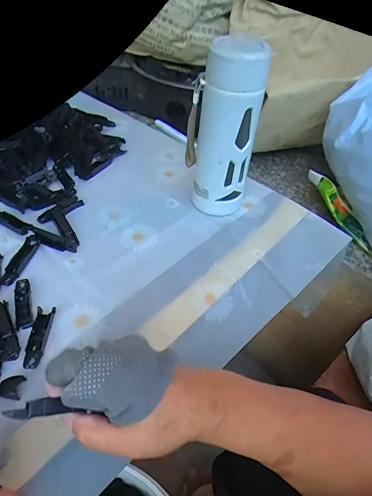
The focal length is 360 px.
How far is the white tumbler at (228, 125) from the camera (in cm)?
45.5
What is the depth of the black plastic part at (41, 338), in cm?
35.5
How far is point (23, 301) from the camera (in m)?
0.382
